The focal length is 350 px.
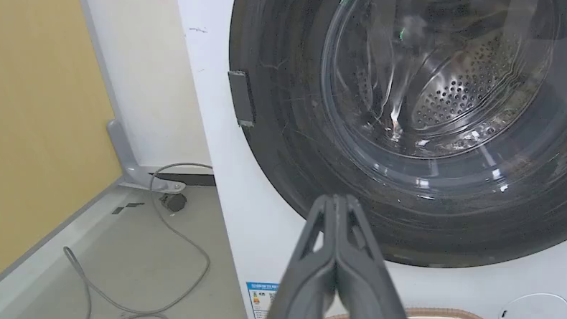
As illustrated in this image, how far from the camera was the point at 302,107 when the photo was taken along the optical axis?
0.420 m

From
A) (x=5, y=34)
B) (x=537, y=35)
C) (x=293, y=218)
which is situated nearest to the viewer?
(x=537, y=35)

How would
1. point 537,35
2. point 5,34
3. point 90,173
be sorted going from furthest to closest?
point 90,173
point 5,34
point 537,35

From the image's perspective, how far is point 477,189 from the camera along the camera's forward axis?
425 mm

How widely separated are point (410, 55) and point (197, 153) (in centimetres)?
85.8

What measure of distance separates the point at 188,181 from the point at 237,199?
72.3 centimetres

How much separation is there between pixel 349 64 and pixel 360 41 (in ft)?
0.093

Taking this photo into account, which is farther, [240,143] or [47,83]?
[47,83]

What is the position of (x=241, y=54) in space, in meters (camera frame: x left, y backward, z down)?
(0.043, -0.390, -0.110)

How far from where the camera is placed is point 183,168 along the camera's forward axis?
1179mm

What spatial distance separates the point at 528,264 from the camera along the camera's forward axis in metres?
0.459

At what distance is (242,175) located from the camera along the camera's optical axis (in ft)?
1.619

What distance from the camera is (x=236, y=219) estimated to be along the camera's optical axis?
0.535 metres

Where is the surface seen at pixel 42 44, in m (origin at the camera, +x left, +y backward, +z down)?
(0.542, -0.896, -0.261)

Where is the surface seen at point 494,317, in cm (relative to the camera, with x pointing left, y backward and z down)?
(-35.2, -52.5, 26.9)

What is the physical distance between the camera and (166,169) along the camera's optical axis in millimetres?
1188

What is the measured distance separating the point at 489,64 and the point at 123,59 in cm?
96.8

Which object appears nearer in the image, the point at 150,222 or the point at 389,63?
the point at 389,63

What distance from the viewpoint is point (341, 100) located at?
0.444 meters

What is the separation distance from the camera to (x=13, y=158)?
84.0 cm

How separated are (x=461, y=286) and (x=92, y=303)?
76.3cm

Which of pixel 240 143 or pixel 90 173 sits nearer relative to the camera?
pixel 240 143

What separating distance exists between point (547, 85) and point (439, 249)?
243mm
